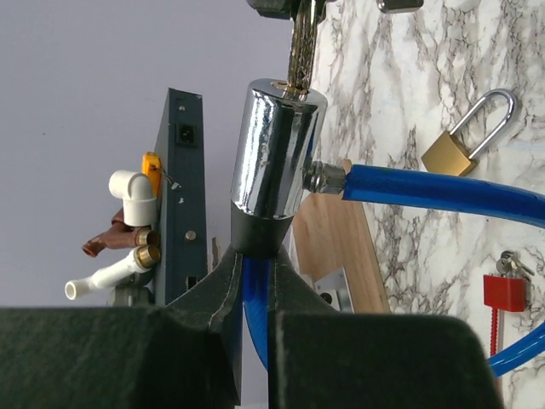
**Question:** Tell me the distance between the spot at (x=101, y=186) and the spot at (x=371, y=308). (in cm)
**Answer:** 52 cm

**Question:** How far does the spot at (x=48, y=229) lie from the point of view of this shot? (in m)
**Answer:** 0.59 m

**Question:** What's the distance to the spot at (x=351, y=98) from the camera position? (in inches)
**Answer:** 23 in

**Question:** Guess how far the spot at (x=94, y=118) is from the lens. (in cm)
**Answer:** 60 cm

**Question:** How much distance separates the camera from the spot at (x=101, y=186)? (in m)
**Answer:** 0.62 m

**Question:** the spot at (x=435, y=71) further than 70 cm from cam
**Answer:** No

